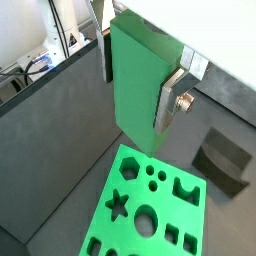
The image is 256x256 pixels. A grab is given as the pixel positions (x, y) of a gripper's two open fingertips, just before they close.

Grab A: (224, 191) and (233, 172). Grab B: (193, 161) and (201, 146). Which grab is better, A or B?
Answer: A

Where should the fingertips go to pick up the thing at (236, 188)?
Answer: [[214, 185], [237, 176]]

